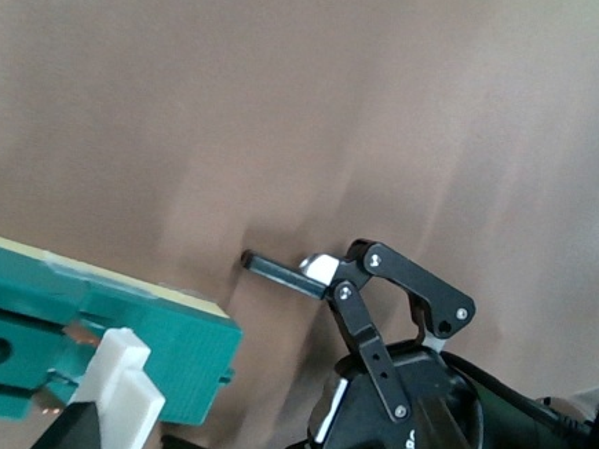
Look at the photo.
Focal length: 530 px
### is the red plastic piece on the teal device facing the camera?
The plastic piece sticking up in front of the teal device is white, not red.

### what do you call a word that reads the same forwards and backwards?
It's called a palindrome, like "level".

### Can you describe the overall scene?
A black mechanical gripper with linked joints comes in from the lower right over a plain brownish-grey surface. A teal device with a white plastic piece and a pale yellow edge sits at the lower left. The rest of the surface looks empty.

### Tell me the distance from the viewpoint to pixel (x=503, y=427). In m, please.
0.237m

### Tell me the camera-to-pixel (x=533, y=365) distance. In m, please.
0.403m

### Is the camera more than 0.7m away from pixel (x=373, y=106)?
No

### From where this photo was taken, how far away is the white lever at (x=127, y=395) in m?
0.145m

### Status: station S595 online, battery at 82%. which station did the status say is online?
The status says station S595 is online.

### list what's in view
A black jointed gripper, a teal block-like device with a white plastic part, a black cable, and a plain brownish-grey surface.

